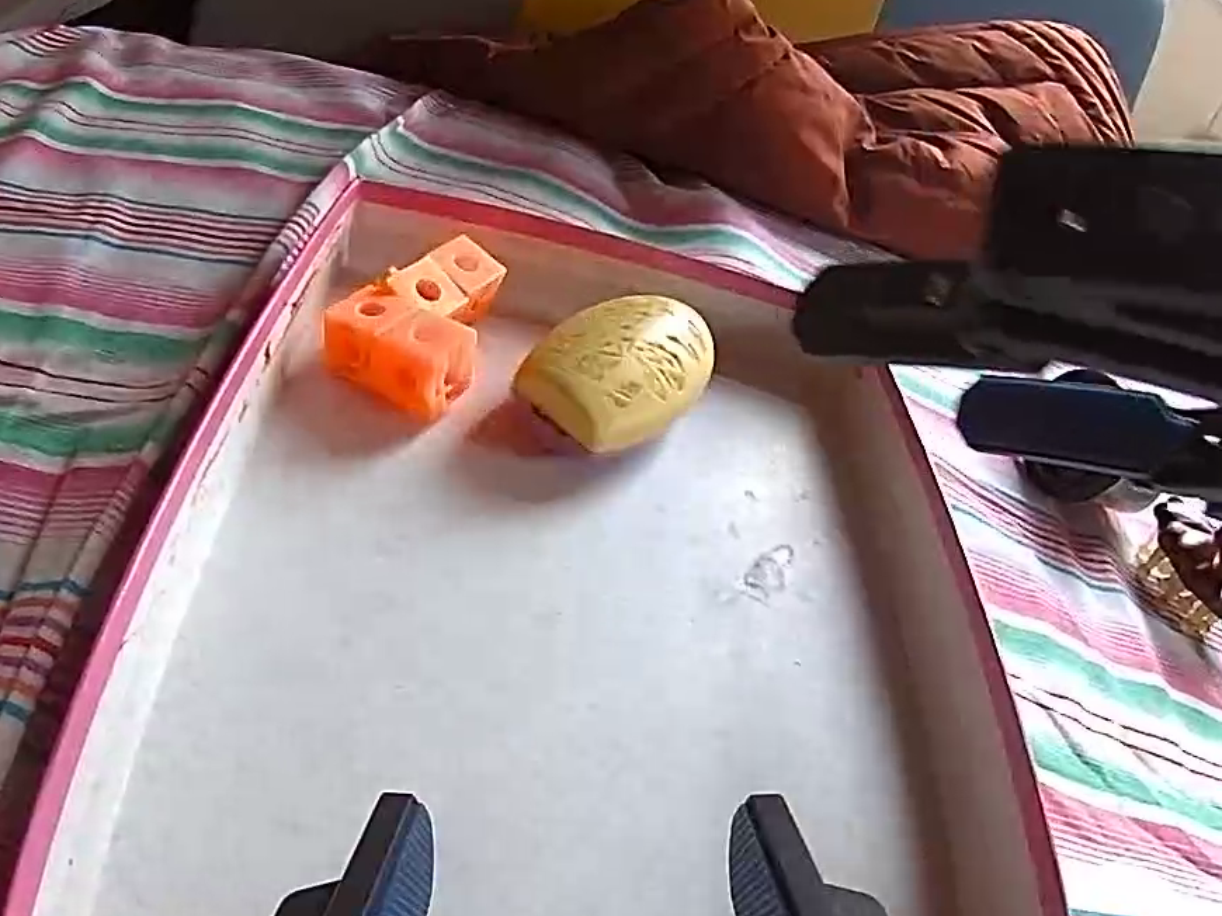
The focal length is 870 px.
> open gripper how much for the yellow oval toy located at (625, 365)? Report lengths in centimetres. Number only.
4.1
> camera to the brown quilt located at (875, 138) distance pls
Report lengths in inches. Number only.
16.9
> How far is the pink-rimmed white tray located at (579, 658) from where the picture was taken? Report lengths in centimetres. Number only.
19.5
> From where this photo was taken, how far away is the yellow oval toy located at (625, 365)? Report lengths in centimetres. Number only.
22.9
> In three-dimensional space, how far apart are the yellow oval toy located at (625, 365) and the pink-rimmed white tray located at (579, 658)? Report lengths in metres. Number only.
0.084
